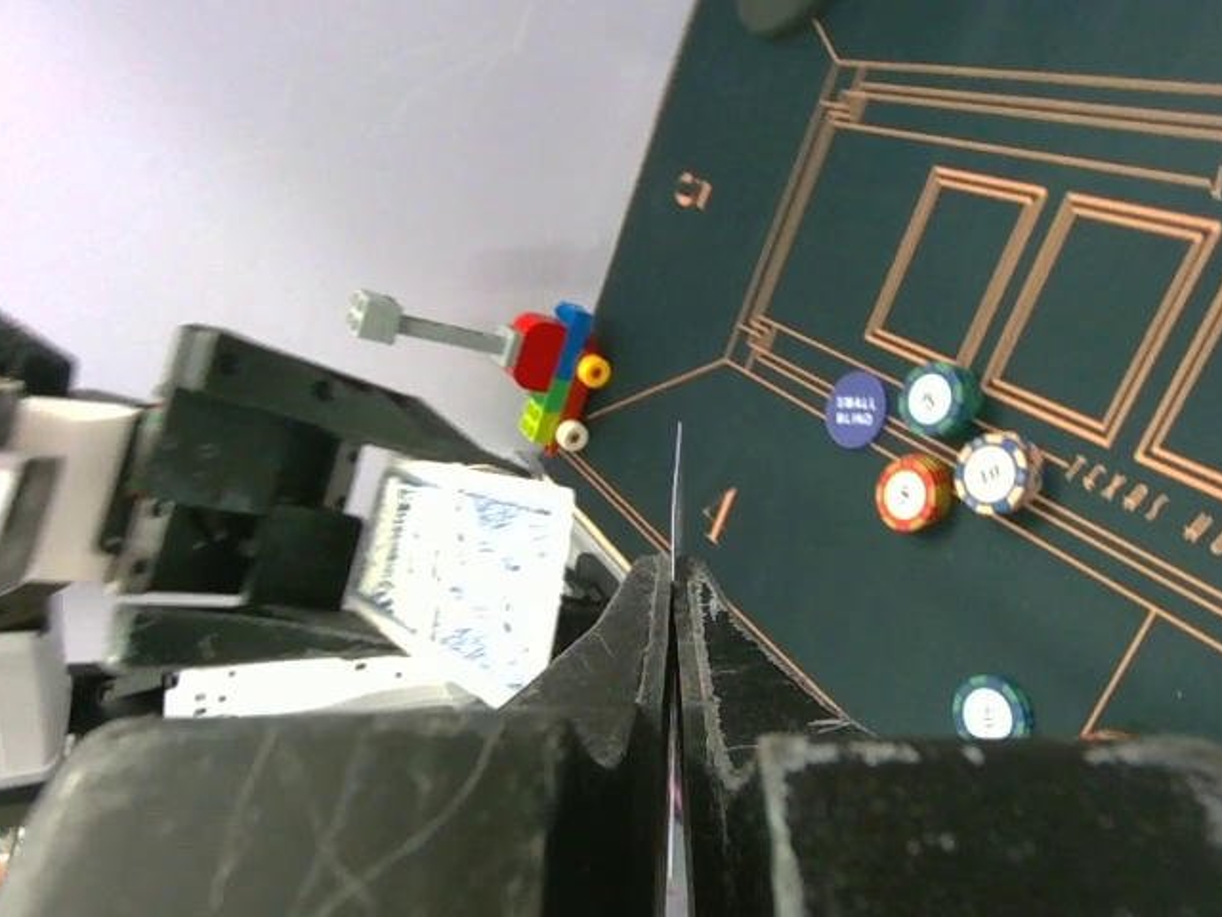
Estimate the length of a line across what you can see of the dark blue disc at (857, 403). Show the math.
Physical size ≈ 4.8 cm
Edges: (857, 371), (857, 447)
Size in the image = 447 - 371 = 76 px
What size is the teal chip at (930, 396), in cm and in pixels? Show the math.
Physical size ≈ 4.0 cm
Edges: (904, 388), (977, 412)
Size in the image = √((977 - 904)² + (412 - 388)²) = 77 px
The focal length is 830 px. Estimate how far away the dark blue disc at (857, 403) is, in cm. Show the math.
Depth = focal length × physical size / size in the image = 830 × 4.8 / 76 = 52.4 cm
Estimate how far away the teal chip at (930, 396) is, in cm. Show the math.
Depth = focal length × physical size / size in the image = 830 × 4.0 / 77 = 43.1 cm
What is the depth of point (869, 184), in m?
0.53
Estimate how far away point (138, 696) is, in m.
0.54
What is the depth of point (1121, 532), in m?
0.38
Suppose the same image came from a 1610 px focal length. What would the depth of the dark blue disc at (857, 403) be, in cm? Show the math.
Depth = focal length × physical size / size in the image = 1610 × 4.8 / 76 = 101.7 cm
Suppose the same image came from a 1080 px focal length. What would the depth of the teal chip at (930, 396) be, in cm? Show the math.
Depth = focal length × physical size / size in the image = 1080 × 4.0 / 77 = 56.1 cm
